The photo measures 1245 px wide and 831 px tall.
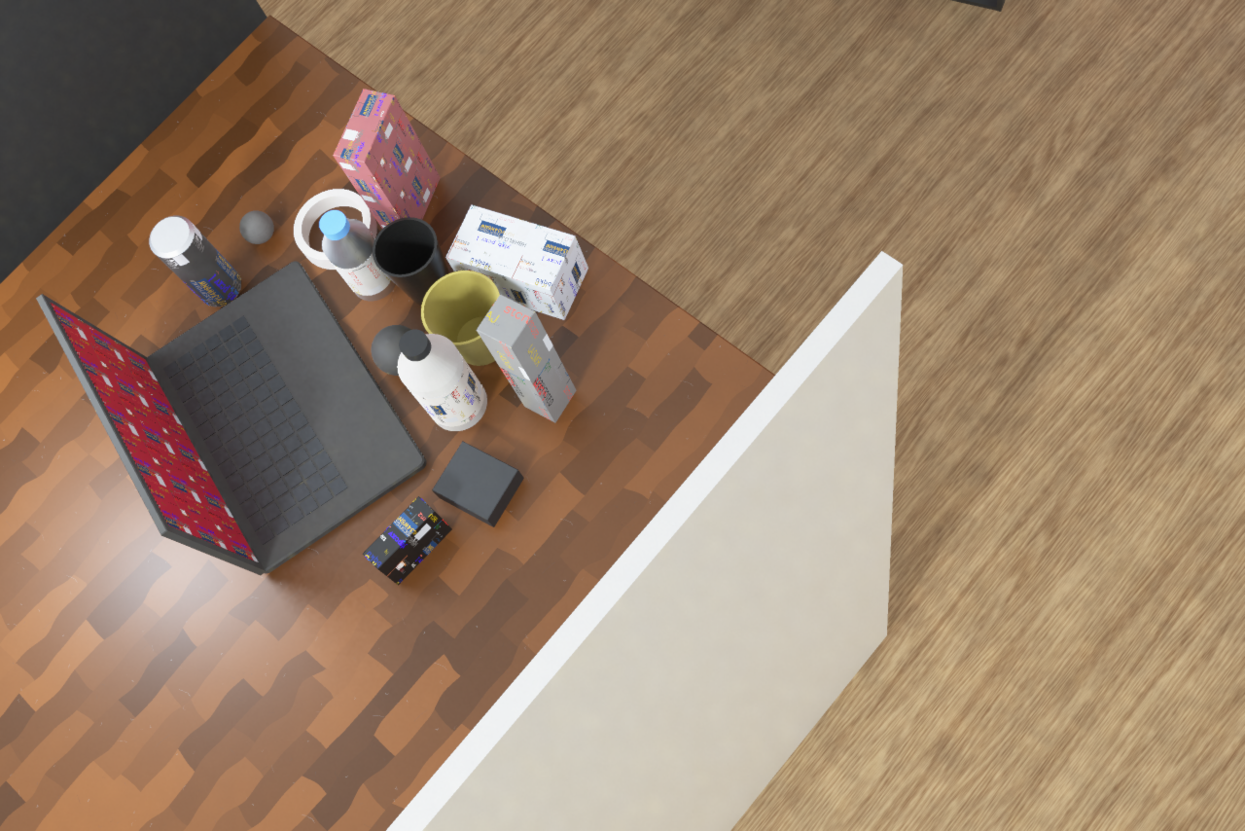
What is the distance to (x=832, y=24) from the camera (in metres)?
2.739

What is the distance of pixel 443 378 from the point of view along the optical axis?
1428 mm

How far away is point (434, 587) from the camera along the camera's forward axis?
1.478m

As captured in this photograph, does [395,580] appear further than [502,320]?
Yes

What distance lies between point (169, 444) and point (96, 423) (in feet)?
0.584

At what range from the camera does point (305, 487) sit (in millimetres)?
1531

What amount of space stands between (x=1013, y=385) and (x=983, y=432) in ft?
0.331

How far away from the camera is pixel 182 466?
58.46 inches

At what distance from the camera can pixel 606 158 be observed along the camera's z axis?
2714 mm

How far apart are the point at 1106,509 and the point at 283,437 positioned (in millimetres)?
1407

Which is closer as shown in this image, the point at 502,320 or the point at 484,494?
the point at 502,320

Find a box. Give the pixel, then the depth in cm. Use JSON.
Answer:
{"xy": [478, 484], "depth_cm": 148.0}

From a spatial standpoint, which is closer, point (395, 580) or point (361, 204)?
point (395, 580)

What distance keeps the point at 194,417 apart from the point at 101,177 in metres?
0.429

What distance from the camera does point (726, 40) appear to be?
2767mm

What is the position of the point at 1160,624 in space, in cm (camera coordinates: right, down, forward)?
(86.4, 33.5, 222.5)

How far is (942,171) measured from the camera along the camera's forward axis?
258.1 cm

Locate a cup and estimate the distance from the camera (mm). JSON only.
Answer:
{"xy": [461, 312], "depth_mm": 1566}

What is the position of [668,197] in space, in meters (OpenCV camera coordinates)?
(0.089, -0.419, 2.659)
